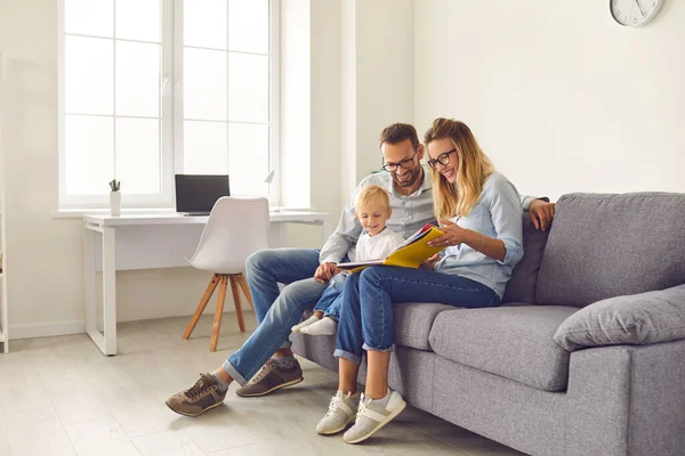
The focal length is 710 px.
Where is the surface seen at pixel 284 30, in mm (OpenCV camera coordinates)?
(-384, -1320, 4727)

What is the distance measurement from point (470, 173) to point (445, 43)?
215cm

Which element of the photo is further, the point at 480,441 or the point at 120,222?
the point at 120,222

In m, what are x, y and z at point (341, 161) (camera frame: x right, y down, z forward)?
(0.00, -0.44, 4.62)

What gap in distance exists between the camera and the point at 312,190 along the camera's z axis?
14.9 ft

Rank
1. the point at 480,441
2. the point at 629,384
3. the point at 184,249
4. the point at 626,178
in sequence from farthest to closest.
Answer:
the point at 184,249 > the point at 626,178 > the point at 480,441 > the point at 629,384

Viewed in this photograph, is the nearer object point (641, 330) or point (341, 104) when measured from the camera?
point (641, 330)

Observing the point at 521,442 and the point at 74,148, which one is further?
the point at 74,148

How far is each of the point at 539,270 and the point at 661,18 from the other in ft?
4.53

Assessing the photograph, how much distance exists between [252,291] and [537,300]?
1114 millimetres

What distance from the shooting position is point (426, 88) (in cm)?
453

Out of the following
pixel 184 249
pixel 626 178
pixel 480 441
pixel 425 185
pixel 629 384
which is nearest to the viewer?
pixel 629 384

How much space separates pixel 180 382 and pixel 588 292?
1627 millimetres

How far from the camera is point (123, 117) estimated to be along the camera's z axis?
13.8ft

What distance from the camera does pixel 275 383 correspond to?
270cm

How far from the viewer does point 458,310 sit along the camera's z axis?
7.10 ft

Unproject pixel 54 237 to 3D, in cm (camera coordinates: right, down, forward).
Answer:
(-154, 5, 378)

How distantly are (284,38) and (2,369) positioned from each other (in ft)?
8.98

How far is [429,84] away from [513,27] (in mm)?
794

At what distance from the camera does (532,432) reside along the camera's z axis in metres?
1.83

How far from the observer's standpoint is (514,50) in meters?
3.80

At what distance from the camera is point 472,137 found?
7.86 ft

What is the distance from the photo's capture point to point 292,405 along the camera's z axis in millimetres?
2559
